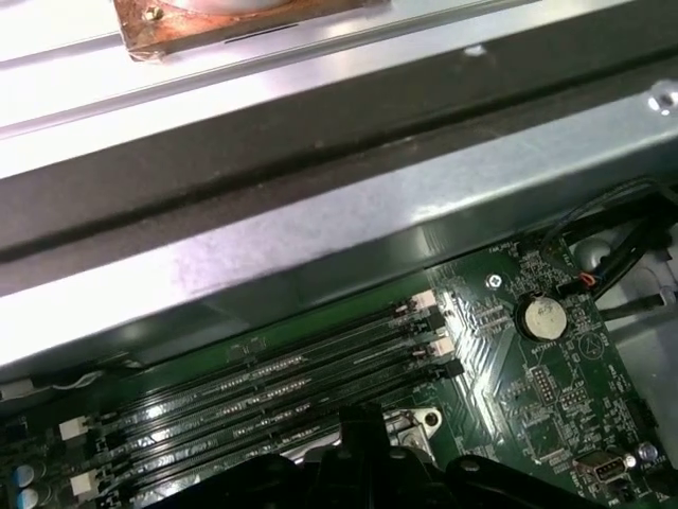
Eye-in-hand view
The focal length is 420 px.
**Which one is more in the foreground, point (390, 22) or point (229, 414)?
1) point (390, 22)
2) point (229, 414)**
2

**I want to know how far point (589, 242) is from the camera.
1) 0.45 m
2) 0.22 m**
2

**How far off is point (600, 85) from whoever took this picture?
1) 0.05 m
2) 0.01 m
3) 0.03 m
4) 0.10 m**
1

